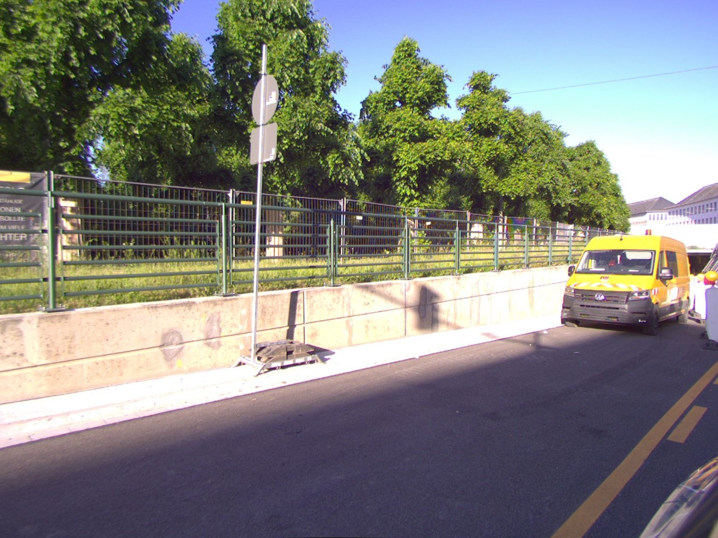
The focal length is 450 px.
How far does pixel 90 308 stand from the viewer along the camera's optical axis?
4.64m

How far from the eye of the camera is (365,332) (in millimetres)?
7746

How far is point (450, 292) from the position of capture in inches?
381

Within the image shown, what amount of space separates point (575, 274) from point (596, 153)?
1362 inches

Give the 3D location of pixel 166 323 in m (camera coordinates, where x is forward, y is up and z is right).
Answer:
(5.21, -0.63, -2.30)

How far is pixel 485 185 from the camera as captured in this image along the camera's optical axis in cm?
2377

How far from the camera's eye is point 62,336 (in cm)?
444

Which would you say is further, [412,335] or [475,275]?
[475,275]

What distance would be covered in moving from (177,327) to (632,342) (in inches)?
350

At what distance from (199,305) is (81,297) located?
4.90 feet

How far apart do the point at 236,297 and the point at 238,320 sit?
0.31 m

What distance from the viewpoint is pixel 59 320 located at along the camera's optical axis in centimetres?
441

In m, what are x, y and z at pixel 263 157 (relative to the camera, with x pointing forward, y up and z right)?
(5.63, 1.37, -1.22)

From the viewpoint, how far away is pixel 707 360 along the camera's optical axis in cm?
768

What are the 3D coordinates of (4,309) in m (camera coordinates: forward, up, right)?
(4.63, -0.42, -3.83)

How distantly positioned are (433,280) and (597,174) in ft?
121

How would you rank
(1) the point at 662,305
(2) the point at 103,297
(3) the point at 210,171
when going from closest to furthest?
(2) the point at 103,297 → (1) the point at 662,305 → (3) the point at 210,171

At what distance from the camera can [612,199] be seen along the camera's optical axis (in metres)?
40.5

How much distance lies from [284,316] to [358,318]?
157 centimetres

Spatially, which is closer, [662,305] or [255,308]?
[255,308]

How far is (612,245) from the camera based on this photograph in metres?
12.4

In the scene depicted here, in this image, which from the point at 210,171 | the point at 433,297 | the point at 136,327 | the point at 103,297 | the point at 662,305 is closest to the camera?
the point at 136,327

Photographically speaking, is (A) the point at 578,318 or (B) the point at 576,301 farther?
(A) the point at 578,318
